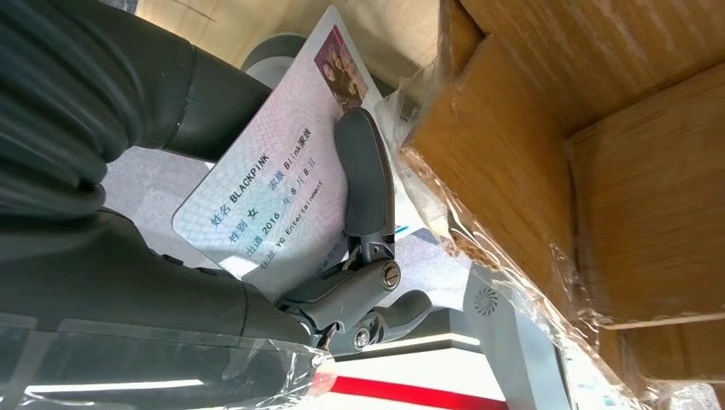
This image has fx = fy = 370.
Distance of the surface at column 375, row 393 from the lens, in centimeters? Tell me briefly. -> The distance between the lens and the surface at column 375, row 393 is 82.5 centimeters.
